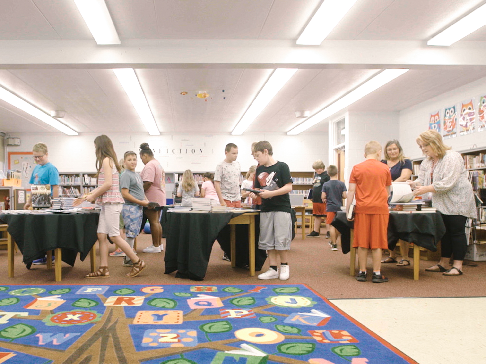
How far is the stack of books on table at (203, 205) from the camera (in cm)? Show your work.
Edges: (192, 204), (213, 205)
True size ≈ 21.5 cm
Size in the image = √((213 - 192)² + (205 - 204)²) = 21 px
Focal length ≈ 400 px
Distance = focal length · true size / size in the image = 400 · 21.5 / 21 = 409.5 cm
